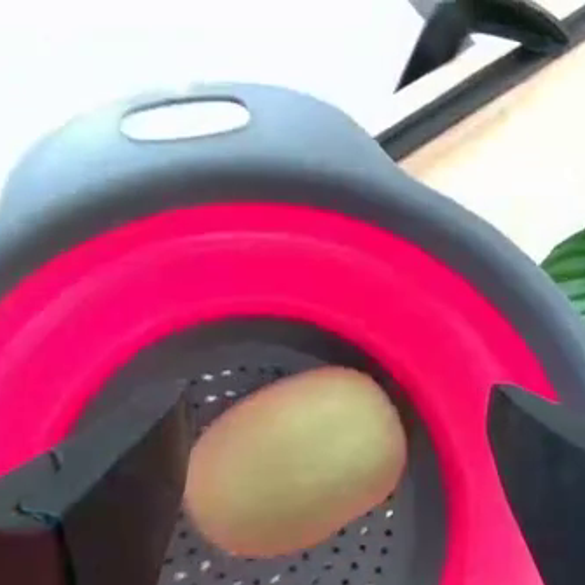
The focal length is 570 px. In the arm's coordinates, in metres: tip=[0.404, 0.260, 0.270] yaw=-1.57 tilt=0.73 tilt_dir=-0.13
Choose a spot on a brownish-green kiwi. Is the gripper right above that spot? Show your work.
Brownish-green kiwi: pixel (292, 460)
Going straight down, the gripper lands at: (304, 457)
Offset right in the picture ≈ -0.004 m
Offset up in the picture ≈ -0.001 m
Picture right, in the arm's axes = (cos(yaw), sin(yaw)) = (cos(-1.57), sin(-1.57)) = (0.001, -1.000)
Picture up, in the arm's axes = (-sin(yaw), cos(yaw)) = (1.000, 0.001)
Move = offset right × picture right + offset up × picture up = -0.004 × (0.001, -1.000) + (-0.001) × (1.000, 0.001) = (-0.001, 0.004) m
Goal = tip + move = (0.404, 0.260) + (-0.001, 0.004) = (0.403, 0.264) m
Distance to move = √((-0.001)² + 0.004²) = 0.004 m
Lined up (within 0.02 m)? 0.004 < 0.02, so yes
